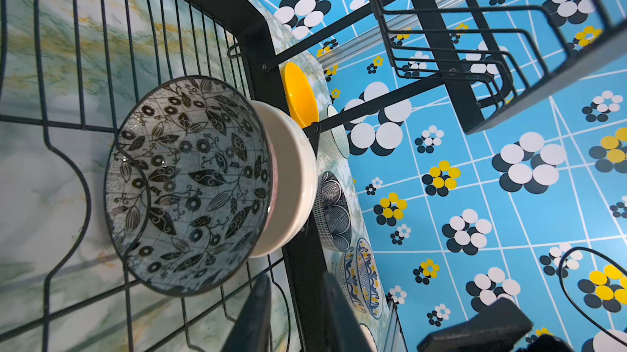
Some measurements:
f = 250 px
How far are the fingers' ends from the black-and-white patterned bowl near (192, 158)? Report lengths in centimeters. A rough figure will do. Answer: Roughly 13cm
Figure out the distance from the fingertips to the cream-white bowl near (296, 183). Report lengths in centimeters. A rough figure will do. Answer: Roughly 9cm
